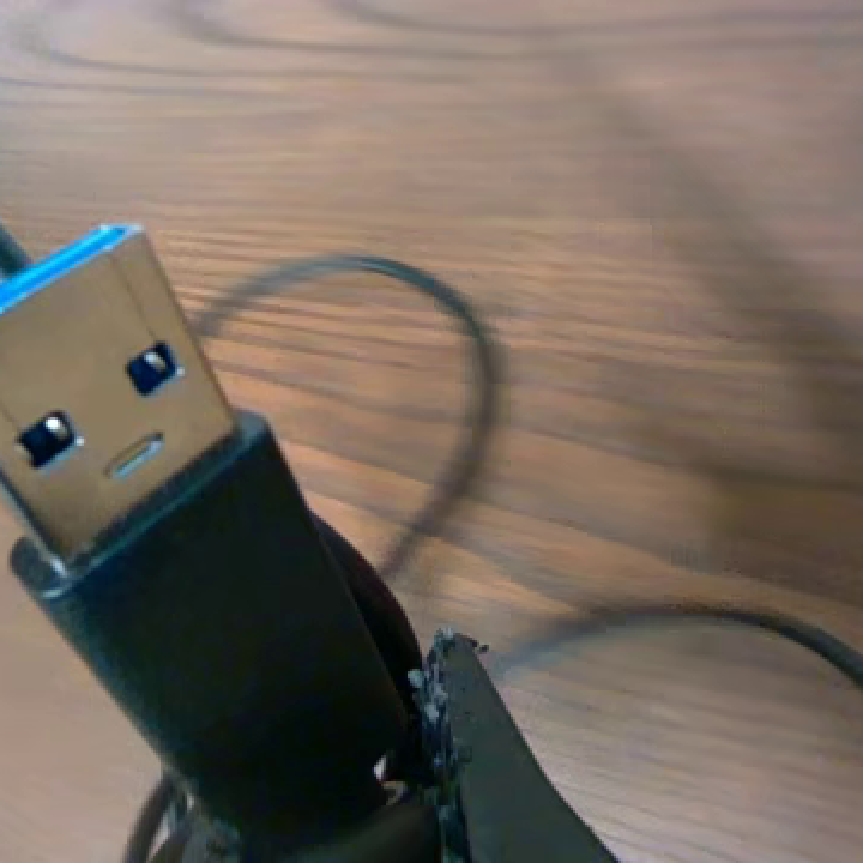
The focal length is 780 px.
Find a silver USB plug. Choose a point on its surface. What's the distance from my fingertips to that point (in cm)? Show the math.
Where the fingertips would meet: pixel (348, 714), depth ≈ 9.5 cm
Silver USB plug: pixel (61, 375), depth ≈ 6.9 cm
Ahead = object depth - fingertip depth = 6.9 - 9.5 = -2.6 cm
Right of the fingertips ≈ -2.5 cm
Down from the fingertips ≈ -4.0 cm
Distance = √(ahead² + right² + down²) = √((-2.6)² + (-2.5)² + (-4.0)²) = 5.4 cm
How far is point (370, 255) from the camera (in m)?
0.285
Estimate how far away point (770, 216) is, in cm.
23.2
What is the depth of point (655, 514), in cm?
21.4
